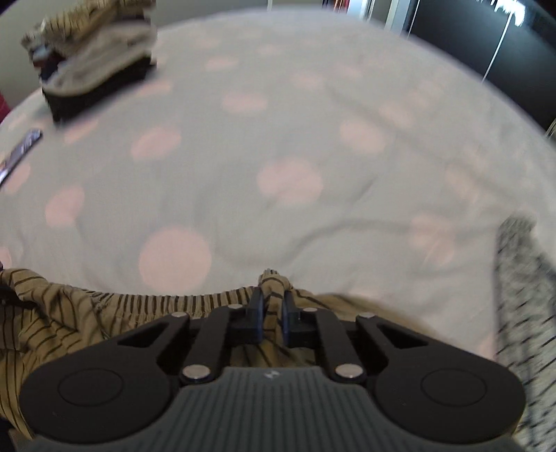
Input: What's the z-distance of the surface at <195, 55> from the camera?
Output: 470mm.
Input: How far back from the lens is the surface at <51, 236>?
Output: 227mm.
Input: I'm wondering how far the surface at <51, 236> is from the surface at <274, 220>.
Output: 270mm.
Input: How far back from the lens is the surface at <456, 225>?
Output: 282mm.
Input: Could you estimate how far the surface at <292, 281> is from the camera?
Output: 228mm.
